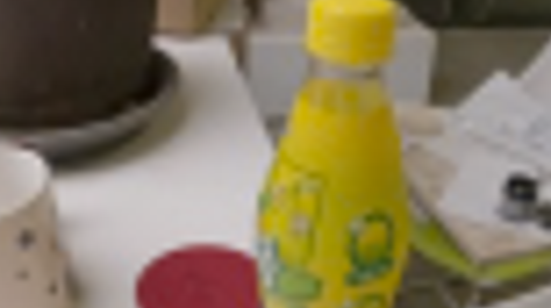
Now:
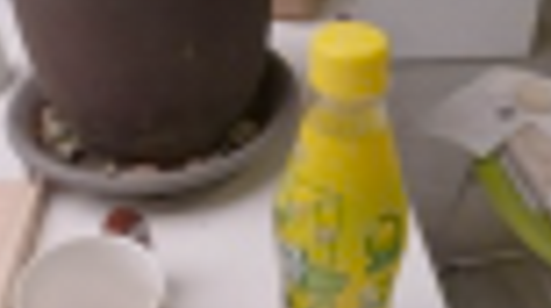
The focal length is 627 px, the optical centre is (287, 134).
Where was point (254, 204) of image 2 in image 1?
[139, 169]
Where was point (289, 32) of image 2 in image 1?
[174, 43]
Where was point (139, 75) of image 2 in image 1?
[39, 42]
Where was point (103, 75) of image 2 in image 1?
[8, 43]
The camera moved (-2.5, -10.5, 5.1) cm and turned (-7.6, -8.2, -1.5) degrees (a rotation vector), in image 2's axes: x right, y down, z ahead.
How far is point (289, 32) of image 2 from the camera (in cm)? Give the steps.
Same point in image 1: (174, 43)
Lens distortion: small
Corrected for the turn = (174, 43) rotated by (7.6, 8.2, 1.5) degrees = (267, -44)
Disparity in y = -44 − 32 = -76 px
Pixels from centre = -44 − 134 = -178 px
Depth = (focal length × move down − pixels from centre × move ahead) / disparity = (627 × (-10.5) − (-178) × 5.1) / (-76) = (-6583.5 − (-907.8)) / (-76) = -5675.7 / (-76) = 74.7 cm
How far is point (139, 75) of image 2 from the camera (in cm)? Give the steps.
Same point in image 1: (39, 42)
Lens distortion: too large to triangulate
Depth ≈ 45.6 cm
